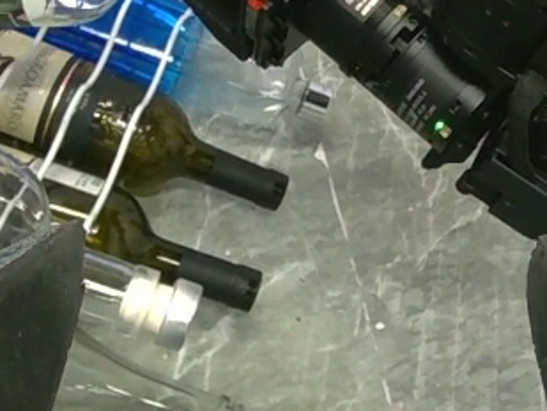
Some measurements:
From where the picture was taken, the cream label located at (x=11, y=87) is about 51.8 centimetres away.
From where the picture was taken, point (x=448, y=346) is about 59.6 centimetres away.
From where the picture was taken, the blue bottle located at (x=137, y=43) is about 57.3 centimetres away.
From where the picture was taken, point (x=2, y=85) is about 51.7 centimetres away.
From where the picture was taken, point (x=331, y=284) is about 59.7 centimetres away.
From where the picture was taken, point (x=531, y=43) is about 33.7 centimetres away.
